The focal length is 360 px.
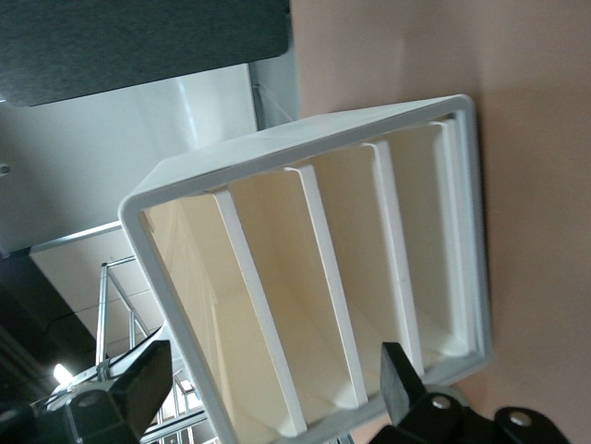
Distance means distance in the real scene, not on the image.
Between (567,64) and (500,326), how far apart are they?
24.5 centimetres

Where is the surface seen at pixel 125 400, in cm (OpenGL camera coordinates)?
(-5.6, -5.6, -11.4)

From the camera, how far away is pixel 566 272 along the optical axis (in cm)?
27.1

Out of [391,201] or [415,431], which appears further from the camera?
[391,201]

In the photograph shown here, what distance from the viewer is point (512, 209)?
0.301 metres

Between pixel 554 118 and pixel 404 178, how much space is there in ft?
0.407

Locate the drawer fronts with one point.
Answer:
(305,278)

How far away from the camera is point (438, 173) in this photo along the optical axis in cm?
33.4

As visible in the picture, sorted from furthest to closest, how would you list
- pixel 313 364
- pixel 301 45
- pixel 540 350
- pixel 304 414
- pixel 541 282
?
pixel 301 45 → pixel 313 364 → pixel 304 414 → pixel 540 350 → pixel 541 282

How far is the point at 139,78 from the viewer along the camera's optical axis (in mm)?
2337

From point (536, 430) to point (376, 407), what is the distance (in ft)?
0.972

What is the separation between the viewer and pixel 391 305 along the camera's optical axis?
0.368m

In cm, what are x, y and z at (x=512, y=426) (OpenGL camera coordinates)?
(5.6, -5.3, -9.3)

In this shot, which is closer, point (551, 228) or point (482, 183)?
point (551, 228)

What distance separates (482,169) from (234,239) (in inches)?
9.00

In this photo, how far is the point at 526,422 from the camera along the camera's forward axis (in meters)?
0.094

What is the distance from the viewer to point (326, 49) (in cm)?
54.3

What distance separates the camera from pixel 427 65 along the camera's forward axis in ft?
1.142
